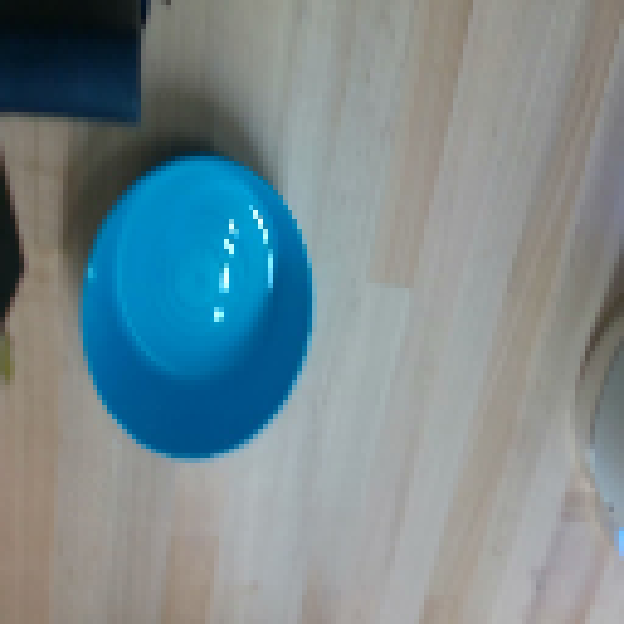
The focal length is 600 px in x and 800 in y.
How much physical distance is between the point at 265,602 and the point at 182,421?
145 mm

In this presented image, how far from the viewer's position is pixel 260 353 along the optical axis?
0.368 meters

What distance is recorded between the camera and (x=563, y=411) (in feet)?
1.443

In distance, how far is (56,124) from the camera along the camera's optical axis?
0.324 metres

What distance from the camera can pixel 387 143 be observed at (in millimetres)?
360

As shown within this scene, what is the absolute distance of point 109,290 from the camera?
345 mm

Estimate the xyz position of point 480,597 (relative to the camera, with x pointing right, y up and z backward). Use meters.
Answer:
(0.132, -0.170, -0.481)

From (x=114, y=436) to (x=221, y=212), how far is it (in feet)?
0.423

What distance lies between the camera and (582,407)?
42.3 centimetres

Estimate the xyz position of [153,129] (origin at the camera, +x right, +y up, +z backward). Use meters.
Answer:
(-0.088, 0.075, -0.334)

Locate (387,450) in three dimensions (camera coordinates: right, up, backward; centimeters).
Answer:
(5.2, -7.4, -42.3)

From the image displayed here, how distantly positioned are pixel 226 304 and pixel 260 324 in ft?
0.074

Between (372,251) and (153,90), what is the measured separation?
0.147 metres

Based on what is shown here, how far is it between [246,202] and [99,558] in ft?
0.678

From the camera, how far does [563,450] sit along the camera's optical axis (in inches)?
17.75

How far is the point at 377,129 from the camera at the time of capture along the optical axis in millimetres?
357

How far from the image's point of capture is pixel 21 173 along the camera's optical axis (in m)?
0.328

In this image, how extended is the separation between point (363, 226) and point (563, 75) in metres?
0.138
